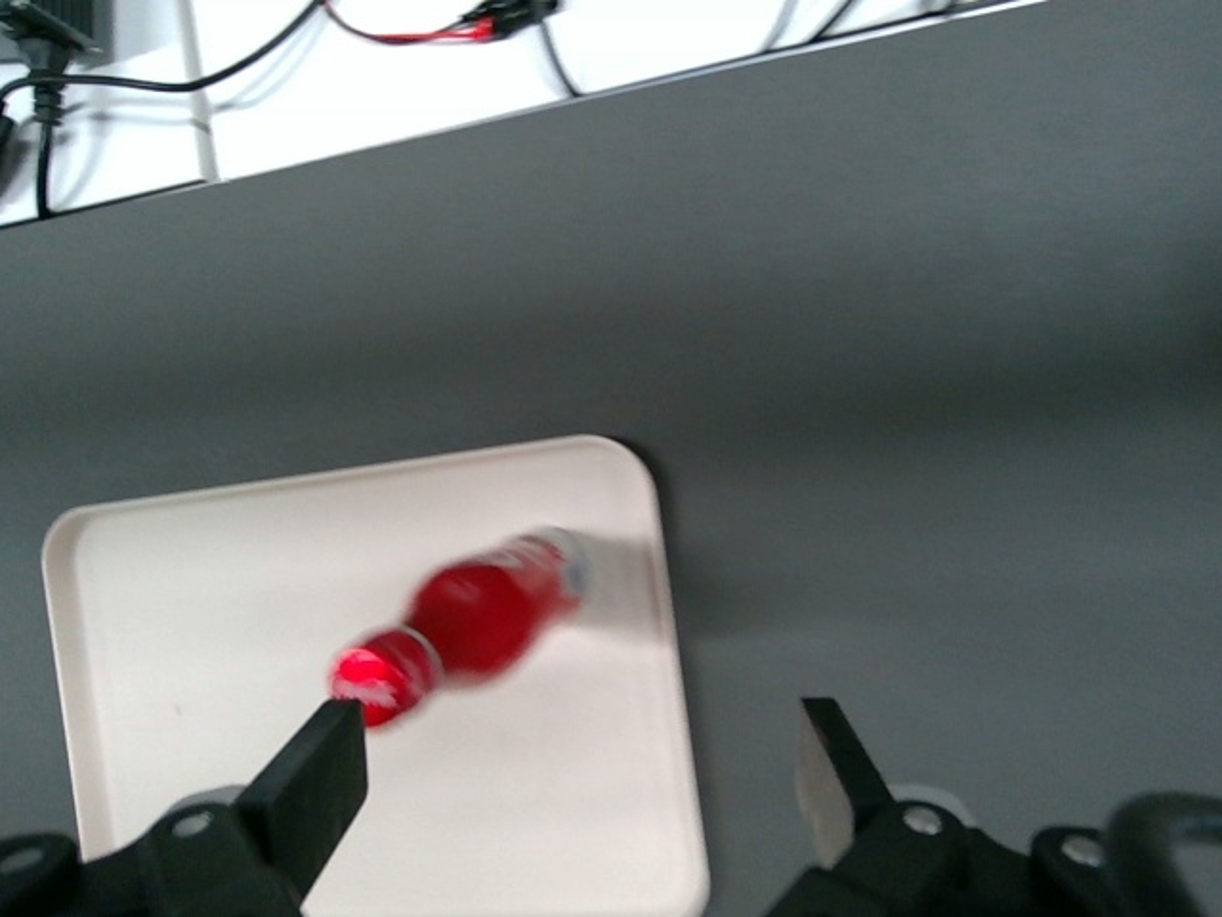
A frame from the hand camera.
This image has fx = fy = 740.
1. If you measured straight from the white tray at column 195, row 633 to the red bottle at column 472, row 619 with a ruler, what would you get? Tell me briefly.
About 26.1 cm apart.
